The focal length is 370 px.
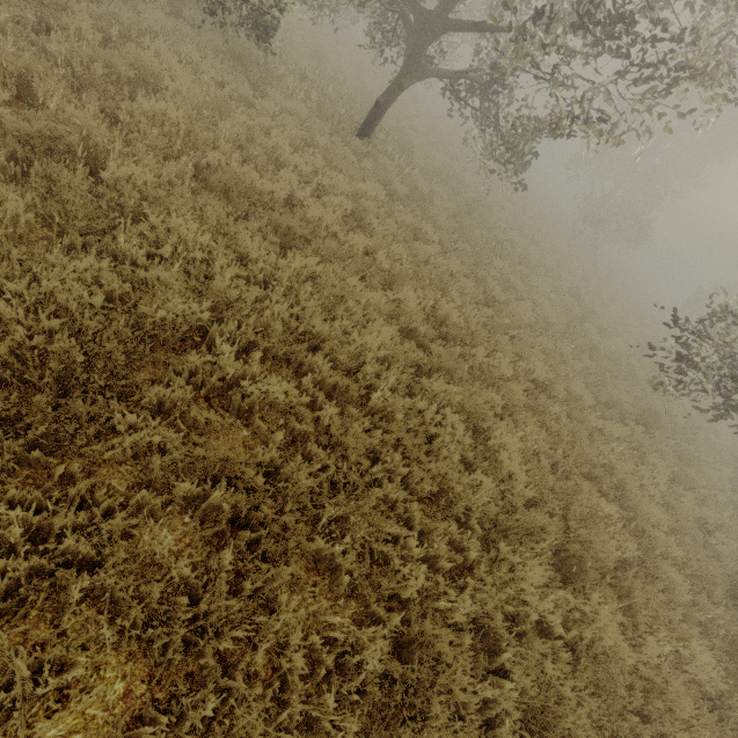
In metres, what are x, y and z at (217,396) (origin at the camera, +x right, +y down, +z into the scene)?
(-1.54, 0.28, 3.77)

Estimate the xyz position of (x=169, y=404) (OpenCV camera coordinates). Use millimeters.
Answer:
(-1755, 316, 3263)

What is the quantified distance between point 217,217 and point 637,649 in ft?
24.7

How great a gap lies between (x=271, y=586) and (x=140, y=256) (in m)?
3.54

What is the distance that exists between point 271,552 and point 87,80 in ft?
21.5

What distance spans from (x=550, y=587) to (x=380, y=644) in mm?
2755

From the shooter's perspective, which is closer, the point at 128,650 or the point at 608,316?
the point at 128,650

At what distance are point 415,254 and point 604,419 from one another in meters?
6.10

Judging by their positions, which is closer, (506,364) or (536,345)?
(506,364)

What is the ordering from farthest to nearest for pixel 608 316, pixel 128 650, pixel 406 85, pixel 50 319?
pixel 608 316 → pixel 406 85 → pixel 50 319 → pixel 128 650

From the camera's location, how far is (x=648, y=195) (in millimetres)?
31771

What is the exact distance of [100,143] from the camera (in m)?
4.32

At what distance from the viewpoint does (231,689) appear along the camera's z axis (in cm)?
241

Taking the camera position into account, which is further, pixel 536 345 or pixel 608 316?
pixel 608 316

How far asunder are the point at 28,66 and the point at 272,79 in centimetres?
690

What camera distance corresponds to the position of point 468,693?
119 inches

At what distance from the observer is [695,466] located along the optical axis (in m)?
10.1

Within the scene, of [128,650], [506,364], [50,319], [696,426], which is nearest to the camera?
[128,650]

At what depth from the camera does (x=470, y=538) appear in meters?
4.29

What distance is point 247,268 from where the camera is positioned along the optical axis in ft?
16.7

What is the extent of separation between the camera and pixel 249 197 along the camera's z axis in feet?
18.8

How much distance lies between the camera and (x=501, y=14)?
11873mm

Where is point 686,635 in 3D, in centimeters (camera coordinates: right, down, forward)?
(440, 369, 514)
